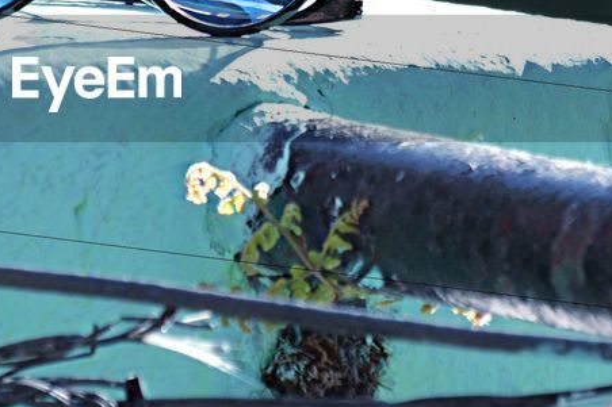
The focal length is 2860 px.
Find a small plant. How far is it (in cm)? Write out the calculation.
Pixel: (305, 260)
Edges: (184, 184), (478, 326)
Size in the image = √((478 - 184)² + (326 - 184)²) = 326 px
Physical size ≈ 8.3 cm
Depth = focal length · physical size / size in the image = 2860 · 8.3 / 326 = 72.8 cm
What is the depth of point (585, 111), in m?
0.854
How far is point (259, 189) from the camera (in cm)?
73.1
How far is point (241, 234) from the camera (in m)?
0.743
